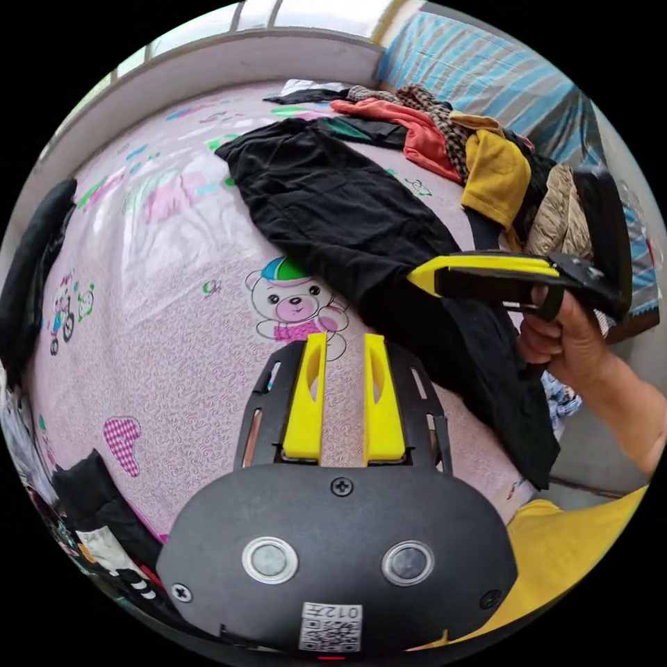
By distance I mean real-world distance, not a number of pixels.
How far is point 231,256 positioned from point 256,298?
6.5cm

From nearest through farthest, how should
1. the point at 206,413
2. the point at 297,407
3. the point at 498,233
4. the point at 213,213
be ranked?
the point at 297,407 < the point at 206,413 < the point at 213,213 < the point at 498,233

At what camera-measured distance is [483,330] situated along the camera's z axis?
230 millimetres

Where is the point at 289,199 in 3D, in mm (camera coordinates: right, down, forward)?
(-62, -182, 210)

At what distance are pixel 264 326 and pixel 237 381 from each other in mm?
57

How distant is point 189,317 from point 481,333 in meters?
0.355

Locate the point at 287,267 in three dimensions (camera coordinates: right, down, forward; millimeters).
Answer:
(-54, -79, 203)

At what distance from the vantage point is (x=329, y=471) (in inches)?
2.01

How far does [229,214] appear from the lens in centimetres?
20.5

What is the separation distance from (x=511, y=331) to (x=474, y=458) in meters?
0.210

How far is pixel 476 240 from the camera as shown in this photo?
31.0cm

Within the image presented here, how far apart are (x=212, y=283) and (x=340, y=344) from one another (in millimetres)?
153

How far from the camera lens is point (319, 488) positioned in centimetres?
4.7

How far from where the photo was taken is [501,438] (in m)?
0.216

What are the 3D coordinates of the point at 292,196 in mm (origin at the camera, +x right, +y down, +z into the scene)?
(-58, -188, 211)

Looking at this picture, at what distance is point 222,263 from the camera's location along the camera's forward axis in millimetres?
187

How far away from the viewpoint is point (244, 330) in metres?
0.177

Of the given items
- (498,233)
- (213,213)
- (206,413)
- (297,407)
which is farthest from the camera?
(498,233)

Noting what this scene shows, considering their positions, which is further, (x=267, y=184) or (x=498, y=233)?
(x=498, y=233)

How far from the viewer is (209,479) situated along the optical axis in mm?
133

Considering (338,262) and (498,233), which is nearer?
(338,262)

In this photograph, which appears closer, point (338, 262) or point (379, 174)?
point (338, 262)

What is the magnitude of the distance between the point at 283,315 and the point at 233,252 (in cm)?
10.0
